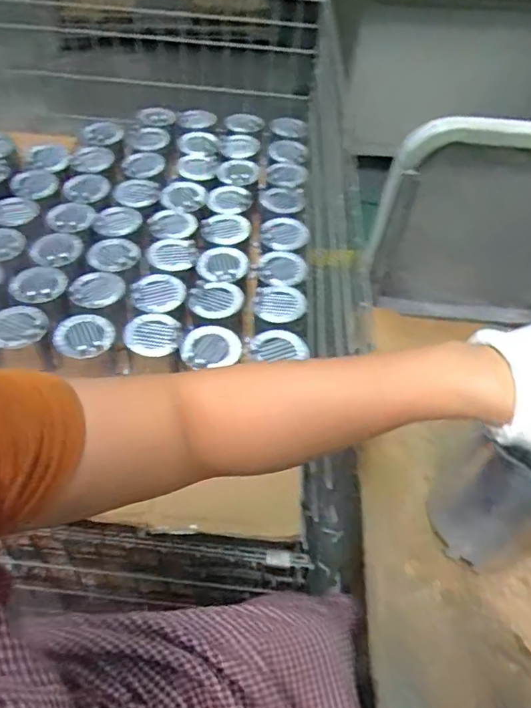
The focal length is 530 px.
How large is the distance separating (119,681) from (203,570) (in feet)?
1.172

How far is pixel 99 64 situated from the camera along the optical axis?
2.450 m

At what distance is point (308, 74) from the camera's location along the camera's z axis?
1259 millimetres

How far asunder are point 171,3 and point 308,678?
4.713ft

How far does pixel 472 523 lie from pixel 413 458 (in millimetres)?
91

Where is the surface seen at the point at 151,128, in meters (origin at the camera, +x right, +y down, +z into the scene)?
(-0.262, -0.517, 1.206)

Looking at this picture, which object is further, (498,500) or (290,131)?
(290,131)

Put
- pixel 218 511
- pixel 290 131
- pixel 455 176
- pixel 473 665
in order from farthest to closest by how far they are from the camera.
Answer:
pixel 290 131 → pixel 218 511 → pixel 455 176 → pixel 473 665

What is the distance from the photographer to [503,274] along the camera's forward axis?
653 millimetres

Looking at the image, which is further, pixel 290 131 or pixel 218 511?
pixel 290 131

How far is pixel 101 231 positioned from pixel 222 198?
9.93 inches

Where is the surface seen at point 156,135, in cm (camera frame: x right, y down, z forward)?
(-24.5, -49.2, 118.4)

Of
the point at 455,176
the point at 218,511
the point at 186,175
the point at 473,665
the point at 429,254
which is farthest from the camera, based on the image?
the point at 186,175

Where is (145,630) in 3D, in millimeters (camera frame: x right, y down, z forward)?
(-117, 269, 517)

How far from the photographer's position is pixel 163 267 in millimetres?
934

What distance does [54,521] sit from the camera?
0.315 m

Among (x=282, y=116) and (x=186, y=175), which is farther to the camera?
(x=282, y=116)

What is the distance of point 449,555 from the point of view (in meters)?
0.458

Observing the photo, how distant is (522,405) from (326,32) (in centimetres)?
104.6

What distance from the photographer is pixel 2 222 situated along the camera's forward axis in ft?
3.183

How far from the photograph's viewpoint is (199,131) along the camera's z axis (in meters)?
1.216

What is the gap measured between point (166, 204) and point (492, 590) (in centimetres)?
85.3

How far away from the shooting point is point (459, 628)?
433mm
